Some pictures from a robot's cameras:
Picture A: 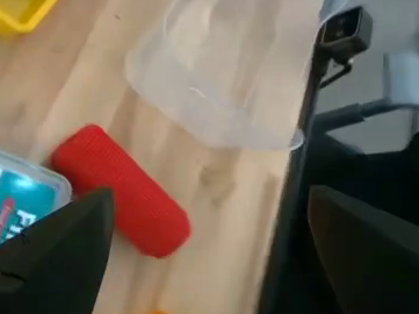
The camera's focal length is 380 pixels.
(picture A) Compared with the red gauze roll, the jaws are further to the right in the image.
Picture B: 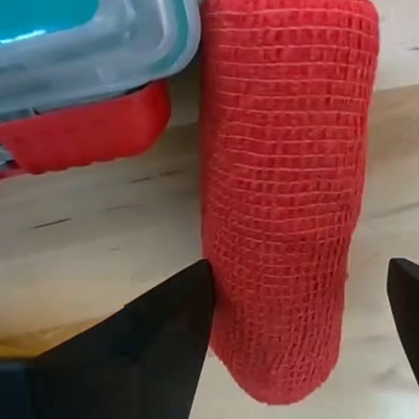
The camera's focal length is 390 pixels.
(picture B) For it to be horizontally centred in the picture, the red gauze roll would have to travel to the left.
